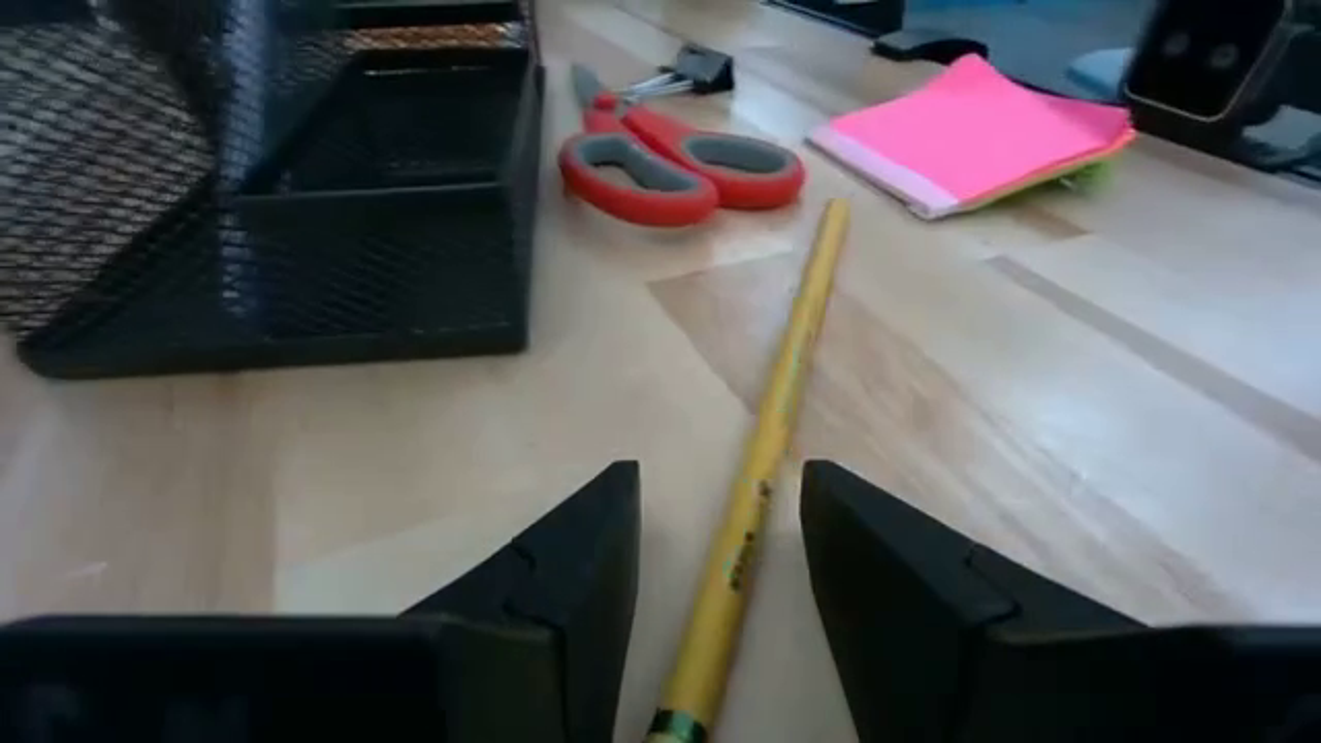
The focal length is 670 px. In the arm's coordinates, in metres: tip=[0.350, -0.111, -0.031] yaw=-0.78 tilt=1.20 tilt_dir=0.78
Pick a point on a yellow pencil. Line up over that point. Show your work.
Yellow pencil: pixel (768, 459)
Spot straight below the gripper: (722, 524)
Gap right in the image ~ 0.010 m
Gap up in the image ~ 0.016 m
Image right, in the arm's axes = (cos(yaw), sin(yaw)) = (cos(-0.78), sin(-0.78)) = (0.711, -0.703)
Image up, in the arm's axes = (-sin(yaw), cos(yaw)) = (0.703, 0.711)
Move = gap right * image right + gap up * image up = 0.010 * (0.711, -0.703) + 0.016 * (0.703, 0.711) = (0.018, 0.004) m
New position = tip + move = (0.350, -0.111) + (0.018, 0.004) = (0.368, -0.107) m
Distance to move = sqrt(0.018**2 + 0.004**2) = 0.018 m
Lined up before moving (within 0.02 m)? 0.018 < 0.02, so yes
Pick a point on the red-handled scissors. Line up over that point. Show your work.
Red-handled scissors: pixel (678, 159)
Spot straight below the gripper: (722, 524)
Gap right in the image ~ -0.006 m
Gap up in the image ~ 0.155 m
Image right, in the arm's axes = (cos(yaw), sin(yaw)) = (cos(-0.78), sin(-0.78)) = (0.711, -0.703)
Image up, in the arm's axes = (-sin(yaw), cos(yaw)) = (0.703, 0.711)
Move = gap right * image right + gap up * image up = -0.006 * (0.711, -0.703) + 0.155 * (0.703, 0.711) = (0.105, 0.114) m
New position = tip + move = (0.350, -0.111) + (0.105, 0.114) = (0.455, 0.003) m
Distance to move = sqrt(0.105**2 + 0.114**2) = 0.155 m
Lined up before moving (within 0.02 m)? 0.155 >= 0.02, so no
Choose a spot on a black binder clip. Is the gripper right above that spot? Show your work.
Black binder clip: pixel (698, 75)
Spot straight below the gripper: (722, 524)
Gap right in the image ~ 0.006 m (as if seen from straight overhead; perspective puts the point's pixel left of the landing spot)
Gap up in the image ~ 0.279 m
Image right, in the arm's axes = (cos(yaw), sin(yaw)) = (cos(-0.78), sin(-0.78)) = (0.711, -0.703)
Image up, in the arm's axes = (-sin(yaw), cos(yaw)) = (0.703, 0.711)
Move = gap right * image right + gap up * image up = 0.006 * (0.711, -0.703) + 0.279 * (0.703, 0.711) = (0.200, 0.194) m
New position = tip + move = (0.350, -0.111) + (0.200, 0.194) = (0.550, 0.083) m
Distance to move = sqrt(0.200**2 + 0.194**2) = 0.279 m
Lined up (within 0.02 m)? 0.279 >= 0.02, so no
